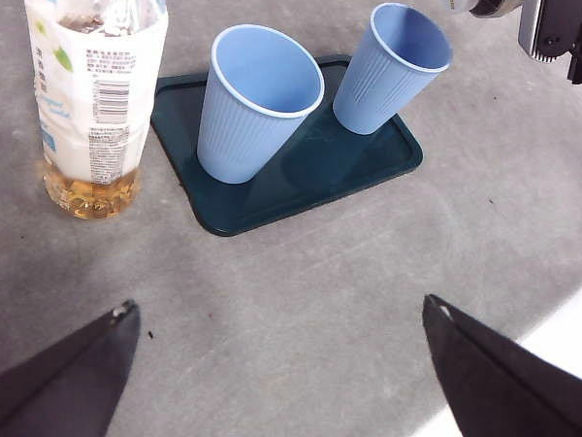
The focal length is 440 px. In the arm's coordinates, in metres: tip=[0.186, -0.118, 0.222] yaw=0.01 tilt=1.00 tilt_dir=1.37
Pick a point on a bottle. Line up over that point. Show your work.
Bottle: at (97, 23)
Going straight down, the gripper lands at: (185, 424)
Offset right in the image ≈ -0.078 m
Offset up in the image ≈ 0.128 m
Image right, in the arm's axes = (cos(yaw), sin(yaw)) = (cos(0.01), sin(0.01)) = (1.000, 0.010)
Image up, in the arm's axes = (-sin(yaw), cos(yaw)) = (-0.010, 1.000)
Move = offset right * image right + offset up * image up = -0.078 * (1.000, 0.010) + 0.128 * (-0.010, 1.000) = (-0.079, 0.127) m
New position = tip + move = (0.186, -0.118) + (-0.079, 0.127) = (0.107, 0.009) m
Distance to move = sqrt((-0.079)^2 + 0.127^2) = 0.150 m
Already lined up (within 0.02 m)? 0.150 >= 0.02, so no
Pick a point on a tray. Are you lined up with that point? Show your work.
Tray: at (326, 162)
Going straight down, the gripper lands at: (185, 424)
Offset right in the image ≈ 0.106 m
Offset up in the image ≈ 0.233 m
Image right, in the arm's axes = (cos(yaw), sin(yaw)) = (cos(0.01), sin(0.01)) = (1.000, 0.010)
Image up, in the arm's axes = (-sin(yaw), cos(yaw)) = (-0.010, 1.000)
Move = offset right * image right + offset up * image up = 0.106 * (1.000, 0.010) + 0.233 * (-0.010, 1.000) = (0.104, 0.234) m
New position = tip + move = (0.186, -0.118) + (0.104, 0.234) = (0.290, 0.116) m
Distance to move = sqrt(0.104^2 + 0.234^2) = 0.256 m
Lined up (within 0.02 m)? 0.256 >= 0.02, so no
